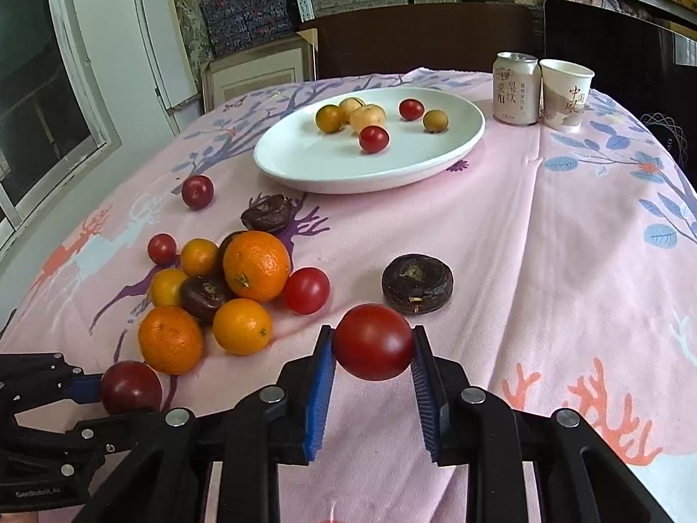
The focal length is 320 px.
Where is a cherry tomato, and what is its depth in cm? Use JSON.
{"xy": [373, 344], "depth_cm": 10.8}
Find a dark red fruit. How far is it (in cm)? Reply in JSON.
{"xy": [197, 188], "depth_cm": 30.4}
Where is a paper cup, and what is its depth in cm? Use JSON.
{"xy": [565, 80], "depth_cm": 27.8}
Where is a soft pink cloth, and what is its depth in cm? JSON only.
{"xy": [600, 295], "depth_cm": 16.6}
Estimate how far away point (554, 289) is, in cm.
17.8
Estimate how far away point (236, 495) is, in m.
0.044
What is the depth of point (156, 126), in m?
1.143
